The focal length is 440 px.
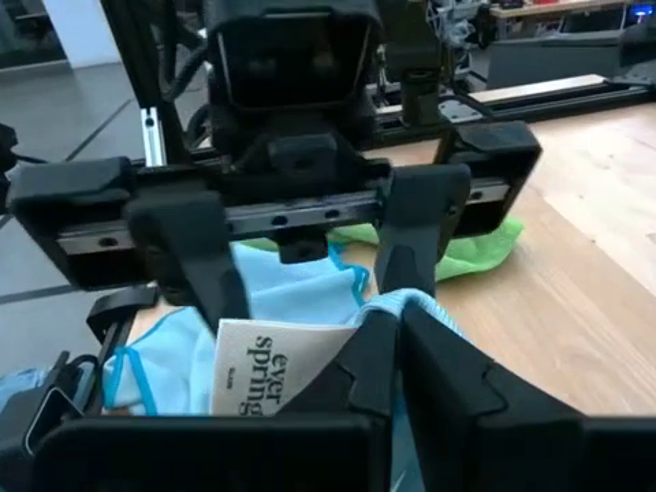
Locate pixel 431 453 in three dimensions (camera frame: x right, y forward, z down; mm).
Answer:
(18, 77, 37)

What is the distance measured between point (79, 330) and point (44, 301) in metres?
0.312

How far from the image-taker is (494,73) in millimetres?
2024

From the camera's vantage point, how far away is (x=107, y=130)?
11.070ft

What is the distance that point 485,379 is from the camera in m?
0.067

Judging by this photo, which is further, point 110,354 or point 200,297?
point 110,354

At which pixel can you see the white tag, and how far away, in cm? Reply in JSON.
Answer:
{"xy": [276, 362], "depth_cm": 10.8}

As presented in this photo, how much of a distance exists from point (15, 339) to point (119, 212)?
1.874 metres

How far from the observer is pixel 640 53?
8.420ft

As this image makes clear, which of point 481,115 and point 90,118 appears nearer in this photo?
point 481,115

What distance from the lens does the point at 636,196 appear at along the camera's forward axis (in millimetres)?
445

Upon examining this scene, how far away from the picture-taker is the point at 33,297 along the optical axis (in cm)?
187.2

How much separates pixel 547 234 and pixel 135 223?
38.2cm

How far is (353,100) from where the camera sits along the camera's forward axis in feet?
0.541

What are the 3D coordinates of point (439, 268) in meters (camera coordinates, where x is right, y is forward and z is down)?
(0.093, 0.366, 0.019)

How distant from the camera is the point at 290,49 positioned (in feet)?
0.462

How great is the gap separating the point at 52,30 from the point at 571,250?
5.913 meters

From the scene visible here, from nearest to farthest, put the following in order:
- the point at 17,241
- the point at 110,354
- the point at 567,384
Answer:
1. the point at 567,384
2. the point at 110,354
3. the point at 17,241
